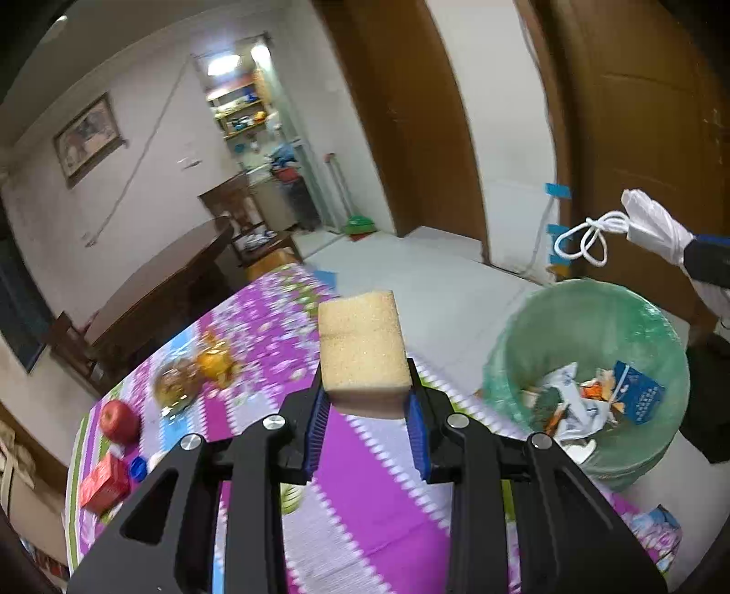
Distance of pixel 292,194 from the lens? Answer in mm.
Roughly 2846 mm
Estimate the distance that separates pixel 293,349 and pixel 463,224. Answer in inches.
Roughly 72.8 in
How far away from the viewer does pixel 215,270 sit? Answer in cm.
Roughly 190.3 cm
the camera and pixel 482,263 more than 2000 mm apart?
No
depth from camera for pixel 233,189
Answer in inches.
Roughly 73.1 in
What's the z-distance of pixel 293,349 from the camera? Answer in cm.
Roughly 35.8 cm
